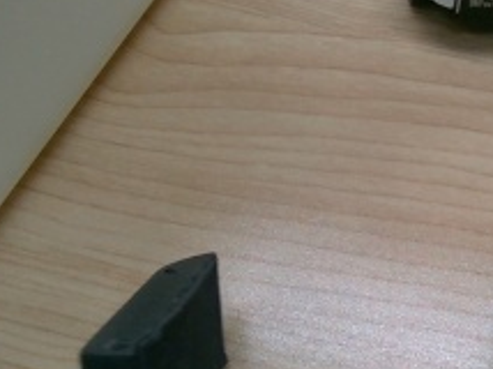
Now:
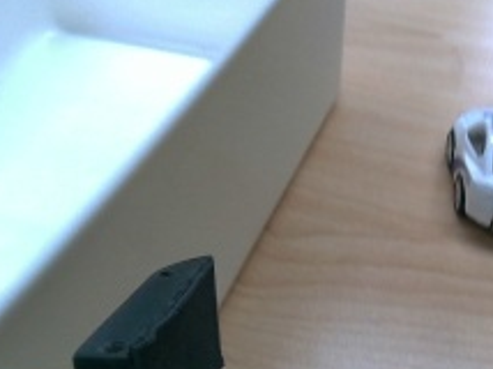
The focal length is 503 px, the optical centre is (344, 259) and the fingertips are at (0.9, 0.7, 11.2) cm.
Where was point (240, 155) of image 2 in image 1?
out of view
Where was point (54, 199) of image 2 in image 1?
out of view
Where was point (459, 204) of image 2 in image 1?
out of view
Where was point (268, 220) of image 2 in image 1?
[153, 11]
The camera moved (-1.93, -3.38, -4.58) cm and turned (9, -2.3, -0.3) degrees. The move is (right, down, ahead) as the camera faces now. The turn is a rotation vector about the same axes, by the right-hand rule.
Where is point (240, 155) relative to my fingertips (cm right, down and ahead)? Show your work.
In image 1: out of view, so can't triangulate
Estimated depth ≈ 16.4 cm
Right of the camera = (x − centre x) × depth ÷ focal length = (240 − 344) × 16.4 ÷ 503 = -3.4 cm
Down from the camera = (y − centre y) × depth ÷ focal length = (155 − 259) × 16.4 ÷ 503 = -3.4 cm
Offset = (right, down, depth) − fingertips = (-3.4, -3.4, 16.4) − (0.9, 0.7, 11.2) = (-4.3, -4.1, 5.2) cm
Between the fingers? no
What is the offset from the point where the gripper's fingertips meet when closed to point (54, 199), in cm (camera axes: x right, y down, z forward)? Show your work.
In image 1: out of view, so can't triangulate
Estimated depth ≈ 21.6 cm
Right of the camera = (x − centre x) × depth ÷ focal length = (54 − 344) × 21.6 ÷ 503 = -12.5 cm
Down from the camera = (y − centre y) × depth ÷ focal length = (199 − 259) × 21.6 ÷ 503 = -2.6 cm
Offset = (right, down, depth) − fingertips = (-12.5, -2.6, 21.6) − (0.9, 0.7, 11.2) = (-13.4, -3.3, 10.4) cm
Between the fingers? no
